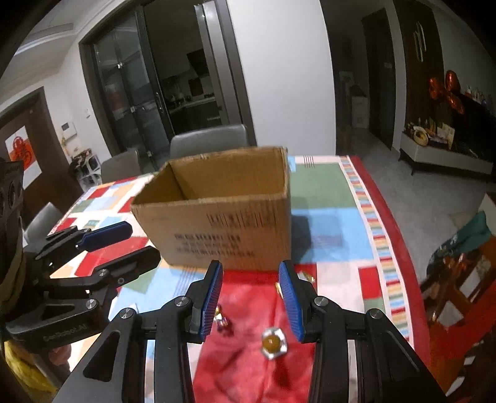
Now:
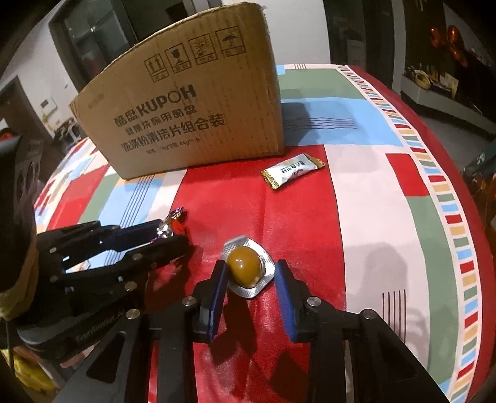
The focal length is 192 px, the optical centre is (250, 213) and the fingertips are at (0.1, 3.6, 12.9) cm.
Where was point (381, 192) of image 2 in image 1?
[348, 297]
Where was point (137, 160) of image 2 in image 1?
[185, 258]
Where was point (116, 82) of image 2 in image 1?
[181, 216]
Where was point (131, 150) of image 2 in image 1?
[183, 252]
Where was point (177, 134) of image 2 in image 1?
[222, 254]
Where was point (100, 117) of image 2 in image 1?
[161, 228]
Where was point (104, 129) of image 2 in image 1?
[163, 235]
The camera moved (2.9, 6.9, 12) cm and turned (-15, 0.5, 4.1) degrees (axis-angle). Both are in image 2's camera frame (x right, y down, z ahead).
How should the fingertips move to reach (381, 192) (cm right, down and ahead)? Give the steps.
In image 1: (348, 297)
Lens distortion: too large to triangulate
Depth by eye ~ 14.2 cm
Right of the camera ~ 11.7 cm
Down from the camera ~ -1.9 cm
From the fingertips = (right, down, depth) - fingertips = (11.7, -1.9, 14.2) - (0.1, 3.6, 12.9) = (11.6, -5.5, 1.3) cm
Between the fingers? no
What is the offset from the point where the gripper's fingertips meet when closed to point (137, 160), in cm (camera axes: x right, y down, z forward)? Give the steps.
In image 1: (185, 258)
Lens distortion: too large to triangulate
Depth by eye ~ 20.2 cm
Right of the camera ~ -14.2 cm
Down from the camera ~ -6.7 cm
From the fingertips = (right, down, depth) - fingertips = (-14.2, -6.7, 20.2) - (0.1, 3.6, 12.9) = (-14.3, -10.3, 7.3) cm
Between the fingers? no
